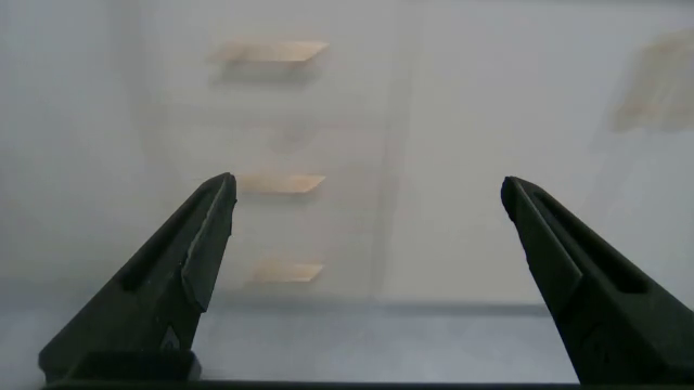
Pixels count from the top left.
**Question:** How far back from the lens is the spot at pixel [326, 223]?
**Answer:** around 70.3 cm

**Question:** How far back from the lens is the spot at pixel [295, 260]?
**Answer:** around 76.6 cm

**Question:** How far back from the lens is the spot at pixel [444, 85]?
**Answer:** around 54.6 cm

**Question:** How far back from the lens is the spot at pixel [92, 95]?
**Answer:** around 56.8 cm

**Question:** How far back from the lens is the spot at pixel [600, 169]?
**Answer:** around 63.1 cm

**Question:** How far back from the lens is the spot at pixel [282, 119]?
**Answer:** around 58.1 cm

